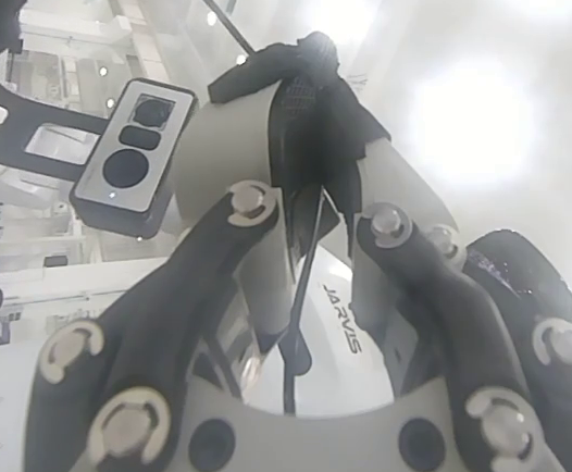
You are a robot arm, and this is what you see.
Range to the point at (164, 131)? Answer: 215 mm.
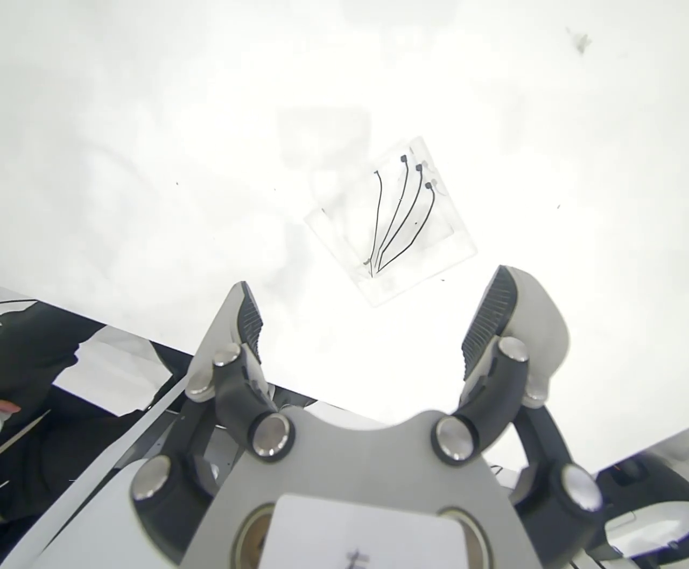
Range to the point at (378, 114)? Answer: 169 mm.
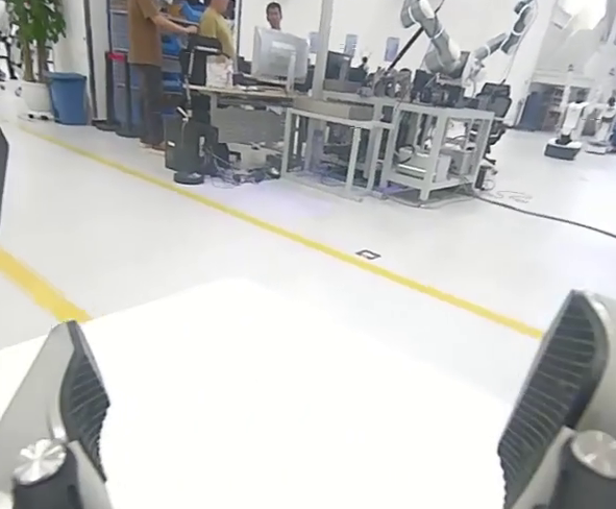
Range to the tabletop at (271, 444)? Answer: 404 mm.
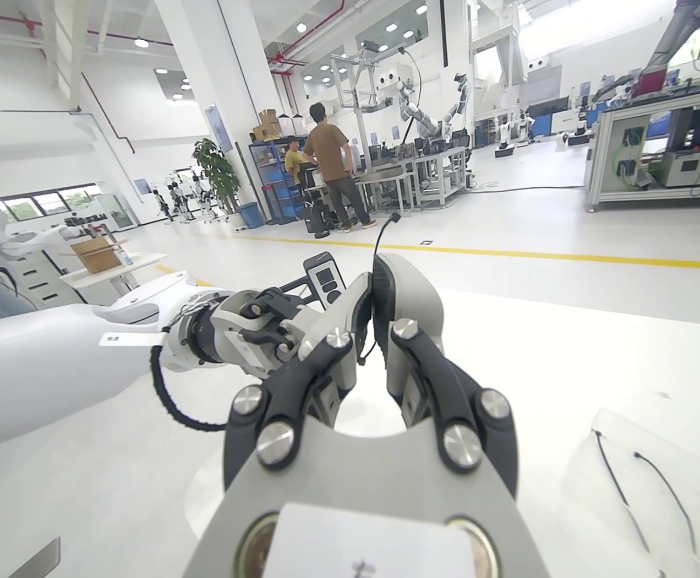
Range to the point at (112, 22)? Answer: 4317 mm.
